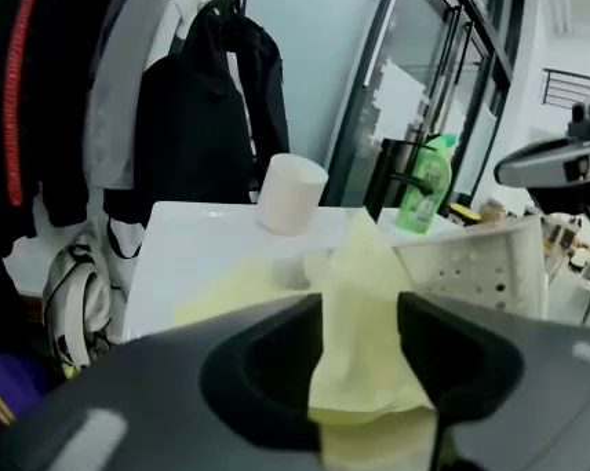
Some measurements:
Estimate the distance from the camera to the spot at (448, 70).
103.6 centimetres
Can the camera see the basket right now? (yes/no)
yes
